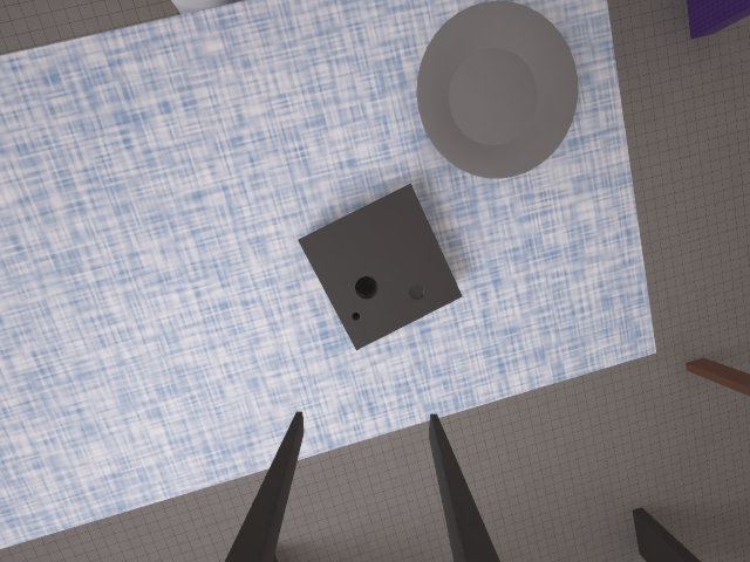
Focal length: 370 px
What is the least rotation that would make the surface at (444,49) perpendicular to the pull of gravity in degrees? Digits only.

20

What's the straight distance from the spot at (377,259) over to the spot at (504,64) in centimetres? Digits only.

26.4

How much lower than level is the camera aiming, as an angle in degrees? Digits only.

80

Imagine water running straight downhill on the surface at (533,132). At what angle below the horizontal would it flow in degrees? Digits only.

23

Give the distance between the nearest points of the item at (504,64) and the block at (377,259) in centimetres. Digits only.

5.3

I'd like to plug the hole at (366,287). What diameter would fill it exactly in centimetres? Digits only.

2.4

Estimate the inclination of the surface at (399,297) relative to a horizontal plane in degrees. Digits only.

0

